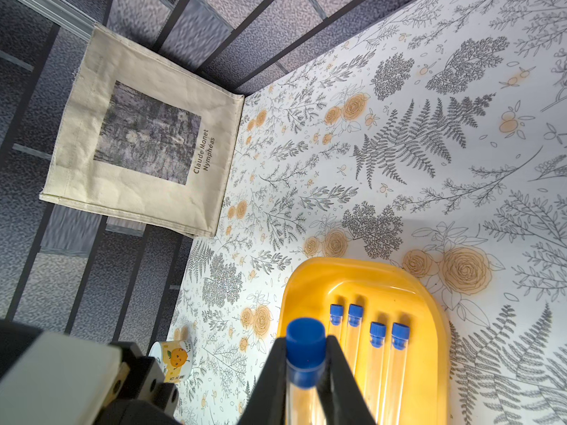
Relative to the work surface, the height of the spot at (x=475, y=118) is 0 mm.
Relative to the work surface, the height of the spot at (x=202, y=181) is 52 mm.
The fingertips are 180 mm off the work surface.
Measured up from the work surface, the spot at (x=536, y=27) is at 0 mm.
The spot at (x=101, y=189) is 216 mm above the work surface.
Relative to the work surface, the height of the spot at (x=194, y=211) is 50 mm.
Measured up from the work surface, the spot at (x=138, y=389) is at 206 mm.
